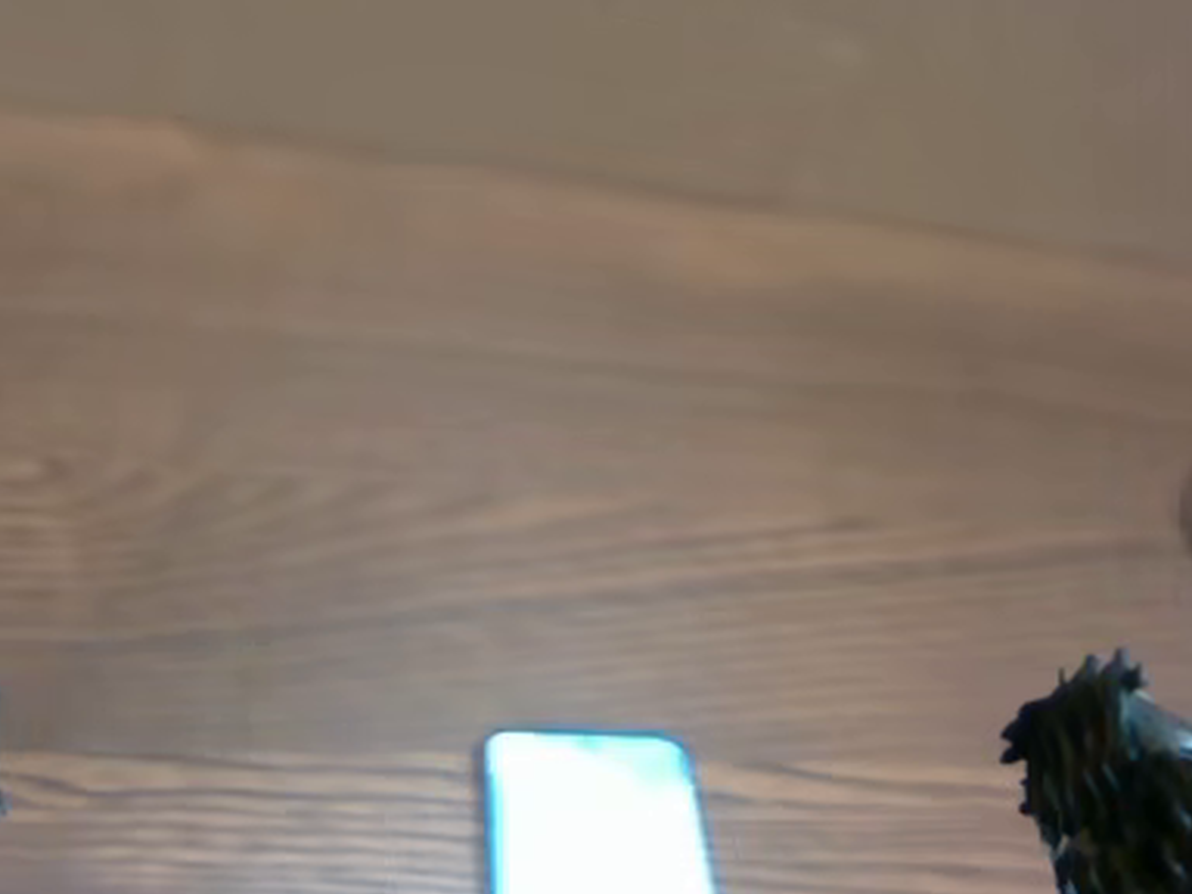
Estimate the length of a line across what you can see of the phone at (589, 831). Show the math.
Real size ≈ 7.8 cm
Opposite edges: (488, 831), (703, 831)
Apparent size = 703 − 488 = 215 px
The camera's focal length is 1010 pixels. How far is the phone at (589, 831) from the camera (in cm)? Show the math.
Depth = focal length × real size / apparent size = 1010 × 7.8 / 215 = 36.6 cm
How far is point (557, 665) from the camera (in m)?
0.396
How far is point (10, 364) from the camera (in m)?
0.442
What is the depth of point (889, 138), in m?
0.642
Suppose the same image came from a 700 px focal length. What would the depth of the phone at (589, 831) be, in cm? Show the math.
Depth = focal length × real size / apparent size = 700 × 7.8 / 215 = 25.4 cm
